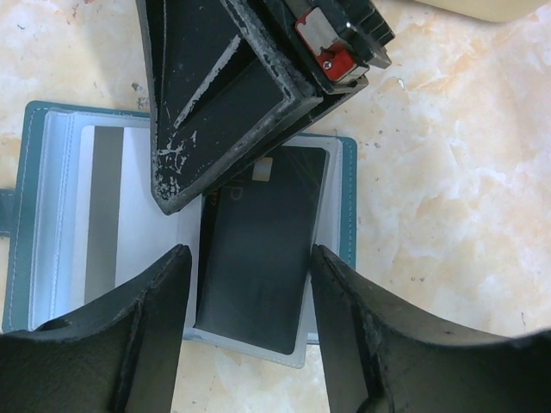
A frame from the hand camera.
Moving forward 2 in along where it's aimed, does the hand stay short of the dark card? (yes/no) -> no
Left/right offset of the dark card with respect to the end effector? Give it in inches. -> 0.2 in to the right
